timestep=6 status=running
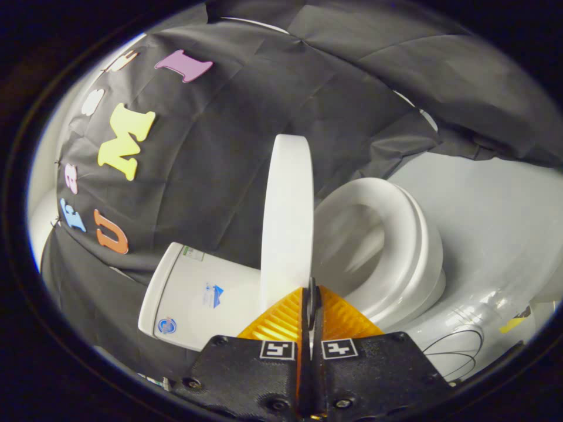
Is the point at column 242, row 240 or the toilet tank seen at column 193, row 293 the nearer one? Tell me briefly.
The toilet tank seen at column 193, row 293, it seems.

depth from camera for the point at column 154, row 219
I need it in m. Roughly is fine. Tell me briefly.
Roughly 0.94 metres from the viewpoint.

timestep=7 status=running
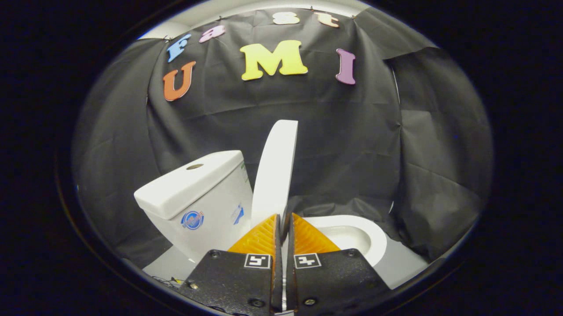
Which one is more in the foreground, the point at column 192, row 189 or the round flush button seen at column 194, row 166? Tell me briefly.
Looks like the point at column 192, row 189.

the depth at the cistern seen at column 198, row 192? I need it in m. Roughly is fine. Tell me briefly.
0.22 metres from the camera.

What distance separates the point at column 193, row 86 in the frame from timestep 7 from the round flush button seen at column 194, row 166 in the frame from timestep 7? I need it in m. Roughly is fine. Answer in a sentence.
It's about 0.89 metres.

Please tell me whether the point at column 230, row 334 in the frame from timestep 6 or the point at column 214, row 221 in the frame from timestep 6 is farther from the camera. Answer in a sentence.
The point at column 214, row 221 in the frame from timestep 6 is farther.

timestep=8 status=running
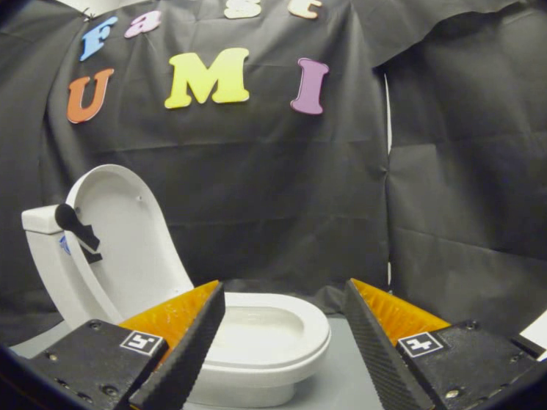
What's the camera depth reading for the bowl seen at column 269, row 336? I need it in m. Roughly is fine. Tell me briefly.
Somewhere near 0.55 metres.

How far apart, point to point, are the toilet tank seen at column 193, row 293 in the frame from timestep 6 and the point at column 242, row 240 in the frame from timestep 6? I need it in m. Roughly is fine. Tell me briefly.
0.72 metres or so.

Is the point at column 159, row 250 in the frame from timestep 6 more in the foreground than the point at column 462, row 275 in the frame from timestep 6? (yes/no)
no

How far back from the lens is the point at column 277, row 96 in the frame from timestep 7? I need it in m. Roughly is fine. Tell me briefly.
Maybe 0.79 metres.

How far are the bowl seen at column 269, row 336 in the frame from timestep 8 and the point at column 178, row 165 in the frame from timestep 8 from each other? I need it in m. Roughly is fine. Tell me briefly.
roughly 0.90 metres

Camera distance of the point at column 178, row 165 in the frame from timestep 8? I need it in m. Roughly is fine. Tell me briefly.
Approximately 1.04 metres.

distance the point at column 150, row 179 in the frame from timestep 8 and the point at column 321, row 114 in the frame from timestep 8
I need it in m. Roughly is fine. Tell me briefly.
Roughly 0.90 metres in a straight line.

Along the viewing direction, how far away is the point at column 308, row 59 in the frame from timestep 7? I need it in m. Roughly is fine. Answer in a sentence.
It's 0.66 metres away.

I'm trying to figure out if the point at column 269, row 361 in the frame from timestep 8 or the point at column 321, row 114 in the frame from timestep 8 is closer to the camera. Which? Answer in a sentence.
It's the point at column 269, row 361 in the frame from timestep 8.

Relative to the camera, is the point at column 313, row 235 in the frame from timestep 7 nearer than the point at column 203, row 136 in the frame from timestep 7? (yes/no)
yes

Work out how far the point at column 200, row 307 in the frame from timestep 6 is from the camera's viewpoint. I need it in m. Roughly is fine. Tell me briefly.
0.39 metres.

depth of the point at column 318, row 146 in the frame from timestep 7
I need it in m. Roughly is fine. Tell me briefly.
About 0.94 metres.

